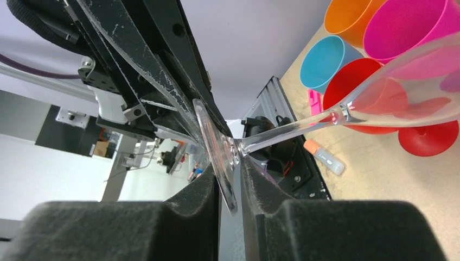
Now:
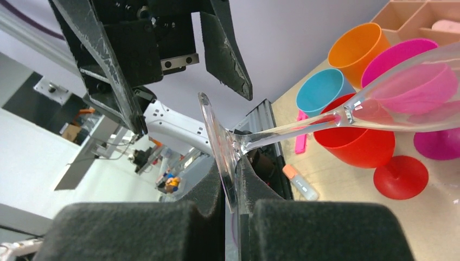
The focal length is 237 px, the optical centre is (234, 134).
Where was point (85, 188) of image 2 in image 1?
[127, 197]
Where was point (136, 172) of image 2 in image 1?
[168, 172]
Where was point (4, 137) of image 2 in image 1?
[47, 167]
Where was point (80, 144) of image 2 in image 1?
[111, 158]
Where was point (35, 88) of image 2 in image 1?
[57, 119]
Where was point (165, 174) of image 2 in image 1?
[194, 170]
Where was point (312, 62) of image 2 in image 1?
[312, 26]
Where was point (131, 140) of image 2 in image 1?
[155, 144]
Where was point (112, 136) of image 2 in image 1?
[137, 145]
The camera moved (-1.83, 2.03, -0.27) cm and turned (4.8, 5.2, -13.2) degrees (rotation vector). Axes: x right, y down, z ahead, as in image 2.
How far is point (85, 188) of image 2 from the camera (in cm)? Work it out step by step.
Match in image 1: (127, 197)
Lens distortion: small
Corrected for the turn = (127, 197) rotated by (-4.8, -5.2, 13.2) degrees = (82, 191)
Parallax in x = 82 - 85 = -3 px, too small to triangulate
Depth by eye: about 251.9 cm
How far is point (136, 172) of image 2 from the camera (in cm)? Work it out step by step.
Match in image 1: (168, 172)
Lens distortion: small
Corrected for the turn = (168, 172) rotated by (-4.8, -5.2, 13.2) degrees = (133, 175)
Parallax in x = 133 - 136 = -3 px, too small to triangulate
Depth by eye: about 168.0 cm
